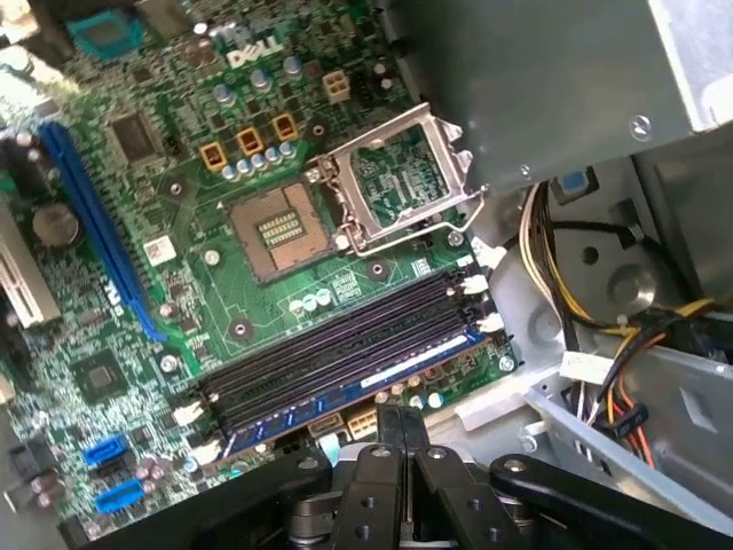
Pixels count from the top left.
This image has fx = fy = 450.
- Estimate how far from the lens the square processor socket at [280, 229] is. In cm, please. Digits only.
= 22
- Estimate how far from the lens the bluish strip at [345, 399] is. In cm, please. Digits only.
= 21
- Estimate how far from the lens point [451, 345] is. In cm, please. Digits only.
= 21
